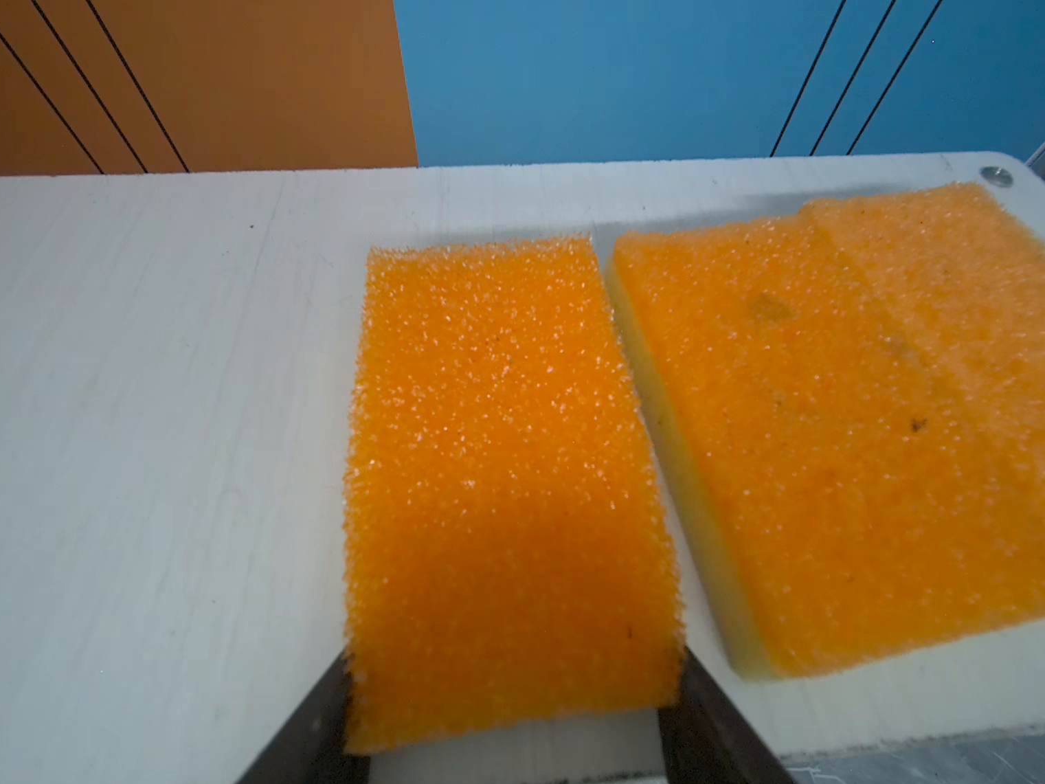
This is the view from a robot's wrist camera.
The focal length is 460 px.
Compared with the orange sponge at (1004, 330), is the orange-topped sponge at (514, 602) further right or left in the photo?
left
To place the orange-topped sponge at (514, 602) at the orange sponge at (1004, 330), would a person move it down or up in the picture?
up
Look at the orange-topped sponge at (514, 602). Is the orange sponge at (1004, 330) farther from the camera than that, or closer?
farther
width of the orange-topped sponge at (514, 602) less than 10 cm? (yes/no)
Yes.
